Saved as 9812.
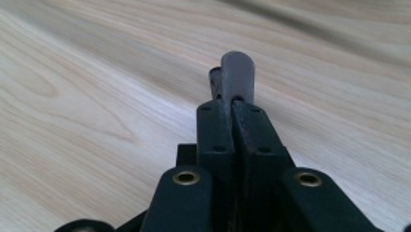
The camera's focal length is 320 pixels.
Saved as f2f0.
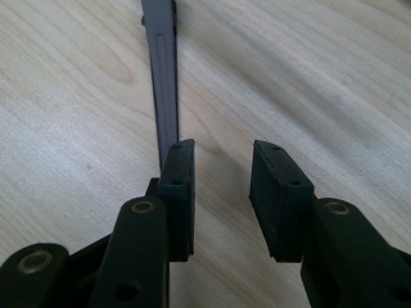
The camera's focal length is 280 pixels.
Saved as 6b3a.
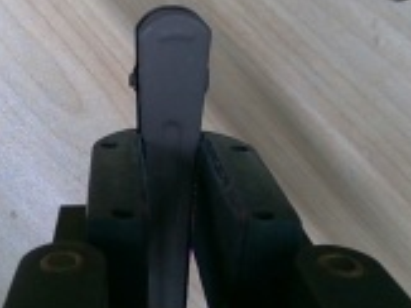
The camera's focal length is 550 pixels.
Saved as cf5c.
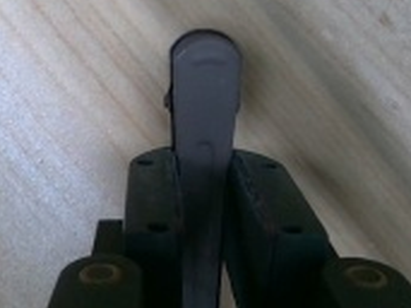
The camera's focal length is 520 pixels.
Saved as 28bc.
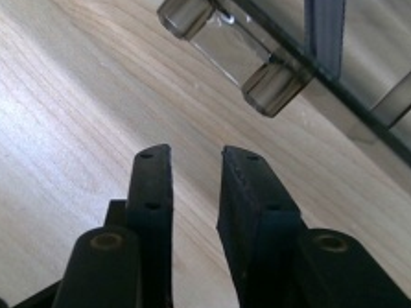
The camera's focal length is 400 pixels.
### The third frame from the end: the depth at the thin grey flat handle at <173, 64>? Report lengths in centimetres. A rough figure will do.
9 cm

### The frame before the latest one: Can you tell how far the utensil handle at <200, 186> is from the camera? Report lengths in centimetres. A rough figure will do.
9 cm

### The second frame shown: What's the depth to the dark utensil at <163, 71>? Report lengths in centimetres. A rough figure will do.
11 cm

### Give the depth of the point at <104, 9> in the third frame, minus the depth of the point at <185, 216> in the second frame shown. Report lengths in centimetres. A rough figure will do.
9 cm

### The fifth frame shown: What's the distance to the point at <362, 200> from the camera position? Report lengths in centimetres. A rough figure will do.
17 cm

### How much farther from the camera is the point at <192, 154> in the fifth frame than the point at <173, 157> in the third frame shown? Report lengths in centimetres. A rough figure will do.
8 cm

